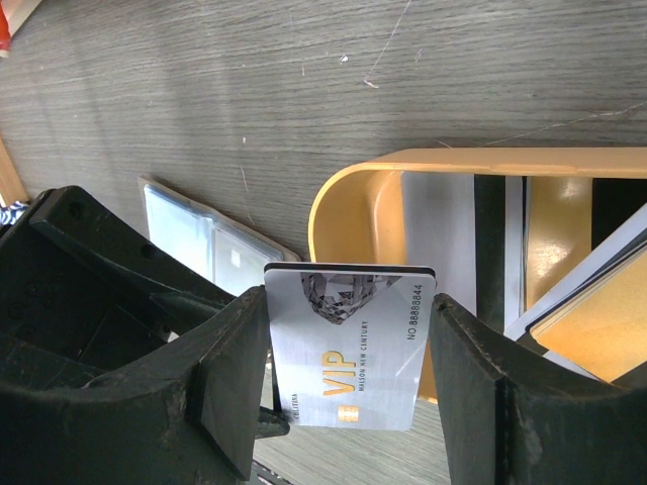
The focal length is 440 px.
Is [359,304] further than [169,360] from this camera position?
Yes

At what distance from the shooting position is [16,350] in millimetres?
155

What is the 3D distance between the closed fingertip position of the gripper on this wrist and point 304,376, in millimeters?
36

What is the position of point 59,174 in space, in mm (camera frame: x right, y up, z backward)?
(-259, 67, -452)

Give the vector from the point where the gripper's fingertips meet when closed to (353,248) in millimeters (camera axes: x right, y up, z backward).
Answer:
(5, 17, -58)

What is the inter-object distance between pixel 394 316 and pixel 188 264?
22.8cm

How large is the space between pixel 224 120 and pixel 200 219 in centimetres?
7.2

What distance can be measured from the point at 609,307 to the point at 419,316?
2.99 inches

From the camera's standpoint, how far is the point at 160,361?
0.091 meters

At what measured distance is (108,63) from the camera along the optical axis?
0.327 meters

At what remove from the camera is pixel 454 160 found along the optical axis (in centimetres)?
15.0

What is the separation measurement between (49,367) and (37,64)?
341mm

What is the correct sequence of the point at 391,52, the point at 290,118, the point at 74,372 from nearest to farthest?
1. the point at 74,372
2. the point at 391,52
3. the point at 290,118

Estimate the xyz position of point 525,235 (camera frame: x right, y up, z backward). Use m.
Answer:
(0.081, 0.003, -0.168)

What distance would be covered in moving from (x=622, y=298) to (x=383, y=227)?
0.103 m

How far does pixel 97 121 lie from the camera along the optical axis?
0.367 metres

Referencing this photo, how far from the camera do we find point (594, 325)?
0.519 ft

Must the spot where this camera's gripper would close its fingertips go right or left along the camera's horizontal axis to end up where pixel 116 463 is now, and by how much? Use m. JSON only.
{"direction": "left", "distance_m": 0.036}

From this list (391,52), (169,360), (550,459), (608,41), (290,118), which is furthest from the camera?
(290,118)

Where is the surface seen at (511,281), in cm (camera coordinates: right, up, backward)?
(7.9, -1.6, -17.7)

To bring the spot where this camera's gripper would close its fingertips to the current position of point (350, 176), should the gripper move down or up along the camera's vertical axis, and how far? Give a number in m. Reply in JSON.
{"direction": "up", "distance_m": 0.046}

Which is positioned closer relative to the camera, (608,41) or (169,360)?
(169,360)

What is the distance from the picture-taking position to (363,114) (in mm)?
206

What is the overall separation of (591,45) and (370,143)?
99 mm

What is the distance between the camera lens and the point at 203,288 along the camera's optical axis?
199mm

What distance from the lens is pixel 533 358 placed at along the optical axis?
0.086m
